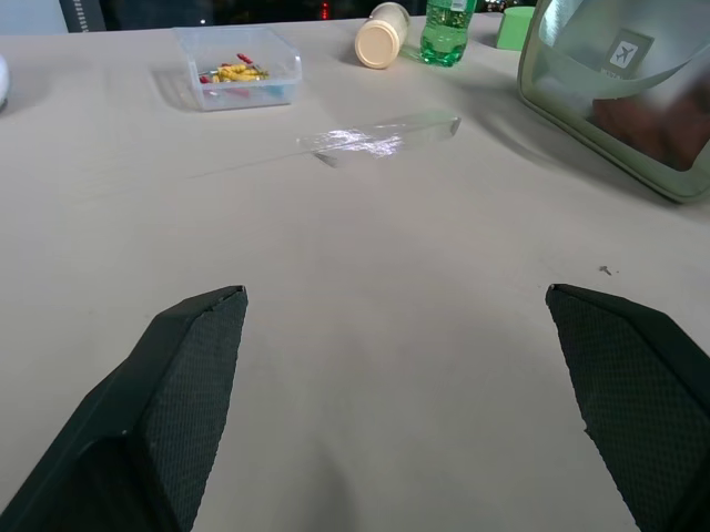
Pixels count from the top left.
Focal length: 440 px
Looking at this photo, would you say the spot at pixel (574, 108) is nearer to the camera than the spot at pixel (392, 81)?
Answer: Yes
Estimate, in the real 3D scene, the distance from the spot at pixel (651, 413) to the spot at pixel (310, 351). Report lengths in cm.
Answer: 13.8 cm
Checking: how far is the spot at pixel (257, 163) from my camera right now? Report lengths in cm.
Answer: 32.2 cm
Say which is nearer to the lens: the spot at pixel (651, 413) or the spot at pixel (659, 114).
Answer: The spot at pixel (651, 413)
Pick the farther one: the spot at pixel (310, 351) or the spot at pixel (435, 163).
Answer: The spot at pixel (435, 163)
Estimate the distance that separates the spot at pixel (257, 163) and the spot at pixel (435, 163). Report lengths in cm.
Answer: 13.7 cm
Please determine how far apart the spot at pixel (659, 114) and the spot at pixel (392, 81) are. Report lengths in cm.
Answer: 27.1 cm
